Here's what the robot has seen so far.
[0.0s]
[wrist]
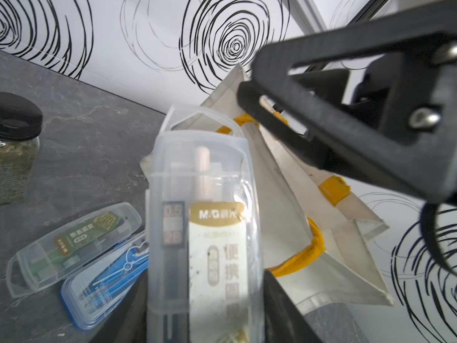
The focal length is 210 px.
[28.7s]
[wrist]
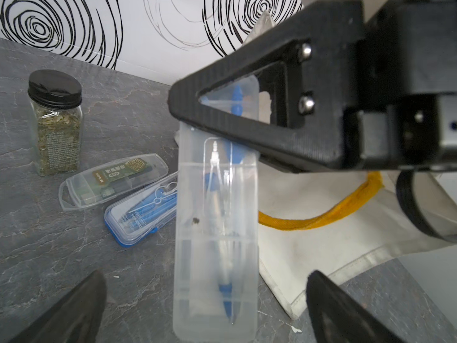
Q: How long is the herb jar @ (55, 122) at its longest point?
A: About 10.9 cm
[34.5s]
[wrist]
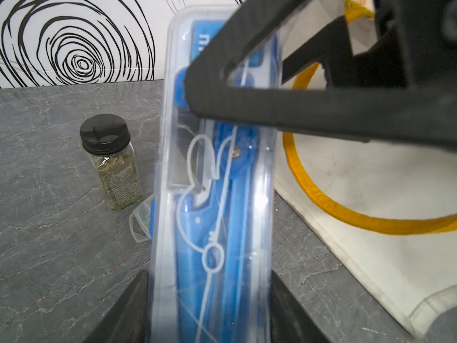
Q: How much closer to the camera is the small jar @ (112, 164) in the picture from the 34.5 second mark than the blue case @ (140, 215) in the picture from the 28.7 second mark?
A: 4.6 cm
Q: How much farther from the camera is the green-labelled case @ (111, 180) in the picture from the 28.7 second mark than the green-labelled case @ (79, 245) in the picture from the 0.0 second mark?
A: 3.9 cm
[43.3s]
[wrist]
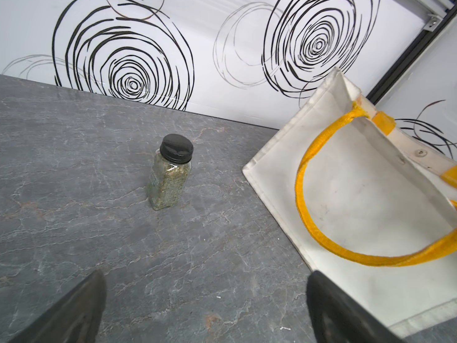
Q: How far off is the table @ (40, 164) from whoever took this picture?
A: About 30.0 cm
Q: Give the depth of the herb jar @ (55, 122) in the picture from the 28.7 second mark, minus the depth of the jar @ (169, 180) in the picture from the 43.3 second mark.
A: -7.1 cm
